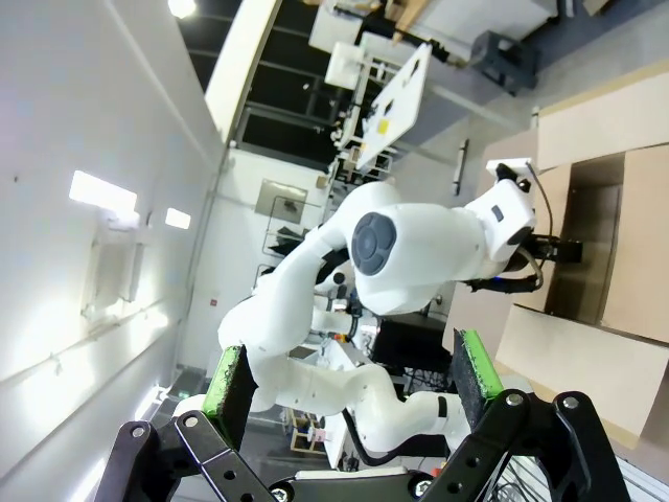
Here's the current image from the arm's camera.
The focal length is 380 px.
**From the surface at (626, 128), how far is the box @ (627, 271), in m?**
roughly 0.216 m

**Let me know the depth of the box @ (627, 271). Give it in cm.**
37.4 cm, roughly.

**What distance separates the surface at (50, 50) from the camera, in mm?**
Around 820 mm.

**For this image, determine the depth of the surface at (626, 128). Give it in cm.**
Its depth is about 41.2 cm.

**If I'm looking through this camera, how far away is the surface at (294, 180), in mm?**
3140 mm or so.

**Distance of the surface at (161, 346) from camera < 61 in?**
No.

